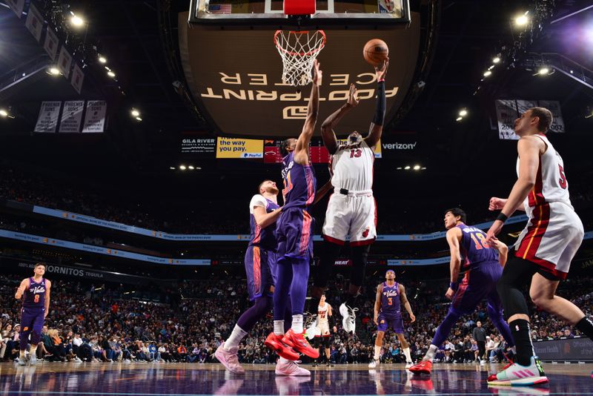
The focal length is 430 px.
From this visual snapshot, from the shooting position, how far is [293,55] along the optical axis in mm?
9688

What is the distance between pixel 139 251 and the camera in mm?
34656

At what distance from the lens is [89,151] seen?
92.6 feet

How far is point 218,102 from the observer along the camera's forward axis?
14367mm

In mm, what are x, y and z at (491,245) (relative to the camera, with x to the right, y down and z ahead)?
(1715, 420, 3795)

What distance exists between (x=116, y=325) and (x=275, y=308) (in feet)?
72.2

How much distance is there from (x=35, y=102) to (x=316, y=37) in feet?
66.1

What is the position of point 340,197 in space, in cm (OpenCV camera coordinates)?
(50, 0, 486)

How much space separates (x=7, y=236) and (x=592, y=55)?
32.8 meters

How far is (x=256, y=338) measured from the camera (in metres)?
22.2

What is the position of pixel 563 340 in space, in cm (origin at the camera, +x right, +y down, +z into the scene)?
(876, 465, 1416)

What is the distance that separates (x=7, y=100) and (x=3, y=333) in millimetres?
10866

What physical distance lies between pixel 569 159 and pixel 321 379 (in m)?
30.9

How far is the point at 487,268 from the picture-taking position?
18.8 feet

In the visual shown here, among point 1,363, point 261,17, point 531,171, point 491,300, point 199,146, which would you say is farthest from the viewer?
point 199,146

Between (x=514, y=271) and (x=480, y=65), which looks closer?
(x=514, y=271)

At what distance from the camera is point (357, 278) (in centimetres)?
496

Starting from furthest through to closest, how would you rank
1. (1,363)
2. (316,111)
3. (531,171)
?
(1,363) → (316,111) → (531,171)

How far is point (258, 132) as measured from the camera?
16.2m

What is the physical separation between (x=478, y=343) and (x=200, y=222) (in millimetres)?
26901

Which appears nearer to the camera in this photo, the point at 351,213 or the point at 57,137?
the point at 351,213

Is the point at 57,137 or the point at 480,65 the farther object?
the point at 57,137

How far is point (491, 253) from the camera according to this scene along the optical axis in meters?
5.84
